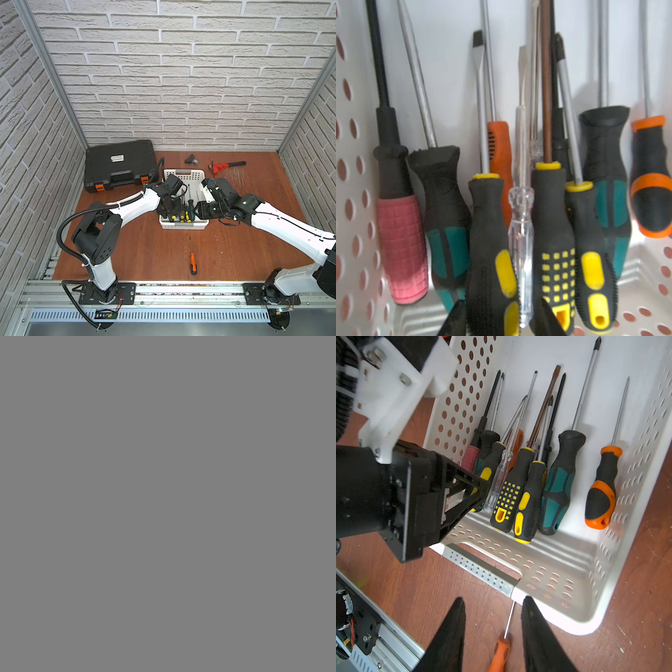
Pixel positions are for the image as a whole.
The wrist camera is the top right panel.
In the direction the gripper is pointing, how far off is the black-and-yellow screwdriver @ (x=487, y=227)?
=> 0.022 meters from the fingertips.
